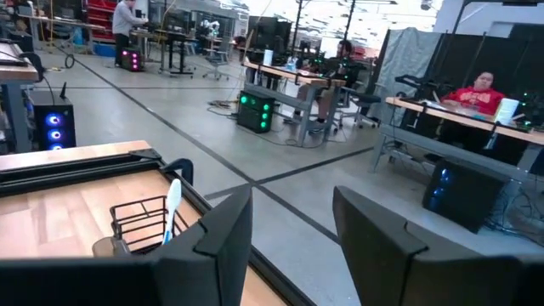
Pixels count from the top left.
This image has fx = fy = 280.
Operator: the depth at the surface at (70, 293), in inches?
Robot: 1.4in
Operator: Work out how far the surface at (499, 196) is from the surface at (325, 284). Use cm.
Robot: 164.7cm
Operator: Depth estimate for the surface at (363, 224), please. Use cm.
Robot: 8.0cm
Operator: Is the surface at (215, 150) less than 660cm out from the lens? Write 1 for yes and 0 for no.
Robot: 1
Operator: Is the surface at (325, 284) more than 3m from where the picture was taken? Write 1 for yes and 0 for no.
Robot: 0
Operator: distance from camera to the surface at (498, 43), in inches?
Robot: 143.5in
